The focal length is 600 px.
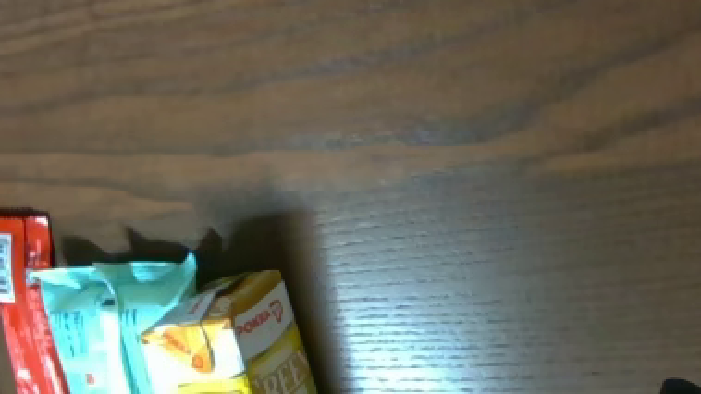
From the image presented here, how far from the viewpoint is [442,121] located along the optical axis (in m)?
0.226

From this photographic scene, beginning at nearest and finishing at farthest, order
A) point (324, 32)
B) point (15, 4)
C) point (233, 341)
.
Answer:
point (233, 341)
point (324, 32)
point (15, 4)

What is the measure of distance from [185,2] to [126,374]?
0.505 ft

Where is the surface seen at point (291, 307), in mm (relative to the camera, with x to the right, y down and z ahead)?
(-25, 46, 246)

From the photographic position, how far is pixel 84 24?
9.98 inches

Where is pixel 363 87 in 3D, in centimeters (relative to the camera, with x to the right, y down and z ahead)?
(0.5, -4.1, 23.1)

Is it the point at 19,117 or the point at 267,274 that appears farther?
the point at 19,117

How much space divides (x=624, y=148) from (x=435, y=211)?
70 millimetres

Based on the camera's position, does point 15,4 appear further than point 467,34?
Yes

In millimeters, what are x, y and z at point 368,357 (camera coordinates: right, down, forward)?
(8, 68, 251)

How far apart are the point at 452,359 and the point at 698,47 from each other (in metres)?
0.143

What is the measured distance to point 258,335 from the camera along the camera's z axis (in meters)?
0.217

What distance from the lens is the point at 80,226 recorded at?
0.273 metres

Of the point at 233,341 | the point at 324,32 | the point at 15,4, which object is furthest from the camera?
the point at 15,4

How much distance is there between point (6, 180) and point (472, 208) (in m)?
0.214

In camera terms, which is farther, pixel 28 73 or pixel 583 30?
pixel 28 73

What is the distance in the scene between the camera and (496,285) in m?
0.233

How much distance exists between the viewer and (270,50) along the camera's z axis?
0.236m

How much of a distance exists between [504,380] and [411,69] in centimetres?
12.7

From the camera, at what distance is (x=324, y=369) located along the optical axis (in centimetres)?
25.7

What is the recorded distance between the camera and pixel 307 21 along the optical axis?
9.10 inches

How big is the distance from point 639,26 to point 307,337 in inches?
6.77

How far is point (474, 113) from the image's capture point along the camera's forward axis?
22.3 cm
